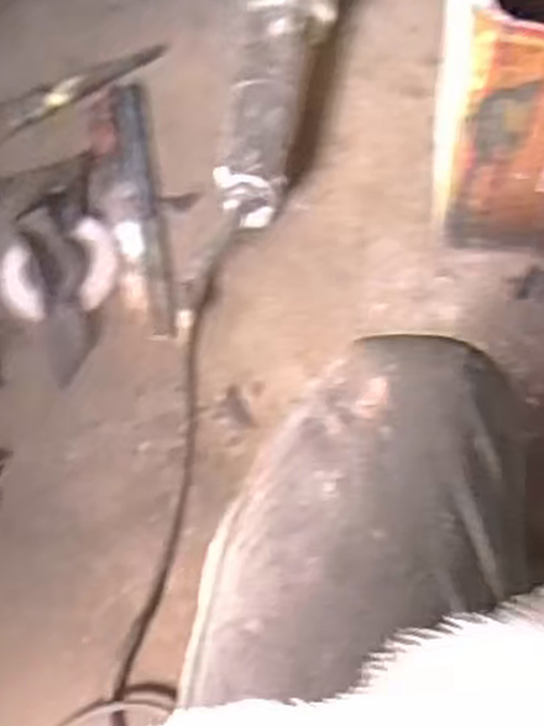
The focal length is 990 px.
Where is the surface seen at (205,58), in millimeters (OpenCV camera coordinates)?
(-54, -254, 844)

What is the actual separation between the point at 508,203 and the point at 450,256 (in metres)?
0.084

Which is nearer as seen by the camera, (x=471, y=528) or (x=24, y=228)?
(x=471, y=528)

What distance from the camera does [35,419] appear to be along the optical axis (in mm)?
749

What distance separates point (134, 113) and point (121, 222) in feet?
0.344

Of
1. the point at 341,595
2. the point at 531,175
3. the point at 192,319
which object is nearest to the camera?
the point at 341,595

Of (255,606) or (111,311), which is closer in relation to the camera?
(255,606)

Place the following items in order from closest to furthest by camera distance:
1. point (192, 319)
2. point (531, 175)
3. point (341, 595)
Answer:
point (341, 595)
point (531, 175)
point (192, 319)

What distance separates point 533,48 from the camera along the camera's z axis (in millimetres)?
583

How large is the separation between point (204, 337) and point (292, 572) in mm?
362

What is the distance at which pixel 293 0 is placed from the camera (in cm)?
81.2

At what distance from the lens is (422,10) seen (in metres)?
0.887

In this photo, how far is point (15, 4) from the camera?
936 mm

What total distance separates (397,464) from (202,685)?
0.433 ft

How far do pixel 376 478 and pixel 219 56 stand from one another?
508mm

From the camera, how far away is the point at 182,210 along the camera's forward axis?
2.667 ft

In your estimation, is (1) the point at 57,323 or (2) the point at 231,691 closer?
(2) the point at 231,691

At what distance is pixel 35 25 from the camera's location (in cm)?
95.0

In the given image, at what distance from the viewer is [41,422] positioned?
0.748m

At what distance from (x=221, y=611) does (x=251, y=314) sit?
0.372 m

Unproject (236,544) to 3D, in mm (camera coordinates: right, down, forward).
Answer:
(-16, 85, 460)

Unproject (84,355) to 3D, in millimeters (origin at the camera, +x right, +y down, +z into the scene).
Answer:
(-141, -5, 762)

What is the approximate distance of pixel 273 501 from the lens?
46.6 centimetres
